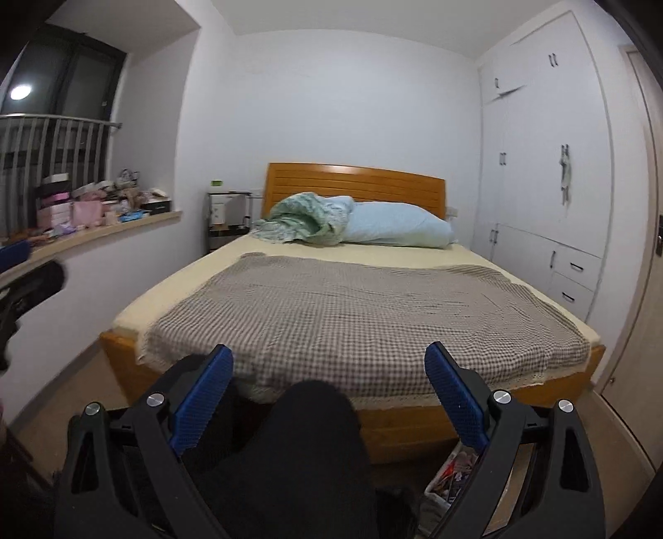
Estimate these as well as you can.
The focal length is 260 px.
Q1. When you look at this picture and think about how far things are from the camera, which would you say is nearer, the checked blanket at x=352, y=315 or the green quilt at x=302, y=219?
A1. the checked blanket

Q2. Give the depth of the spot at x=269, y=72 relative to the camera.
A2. 6.1 ft

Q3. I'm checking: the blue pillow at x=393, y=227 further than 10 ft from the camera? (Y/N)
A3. N

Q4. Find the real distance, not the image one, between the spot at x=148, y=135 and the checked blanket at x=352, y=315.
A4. 6.6 ft

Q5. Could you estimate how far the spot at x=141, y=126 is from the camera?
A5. 4.4 ft

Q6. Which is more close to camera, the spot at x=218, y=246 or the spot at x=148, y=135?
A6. the spot at x=148, y=135

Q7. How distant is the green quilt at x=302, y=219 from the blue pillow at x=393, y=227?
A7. 2.0 ft

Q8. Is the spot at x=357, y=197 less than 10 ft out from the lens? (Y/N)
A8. Y

